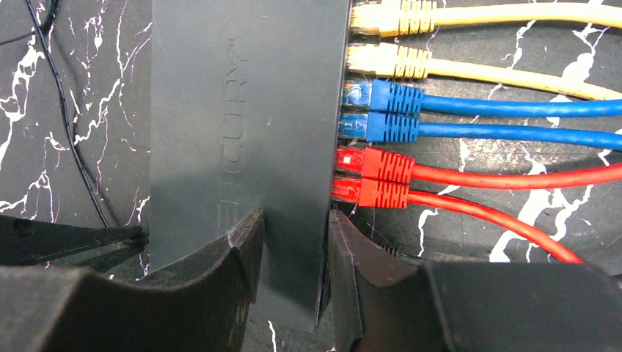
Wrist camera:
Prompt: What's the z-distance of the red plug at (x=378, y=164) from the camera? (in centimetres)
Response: ~13.6 cm

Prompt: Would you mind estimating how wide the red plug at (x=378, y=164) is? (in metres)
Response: ~0.013 m

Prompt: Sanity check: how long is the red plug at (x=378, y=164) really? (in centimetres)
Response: ~3.3 cm

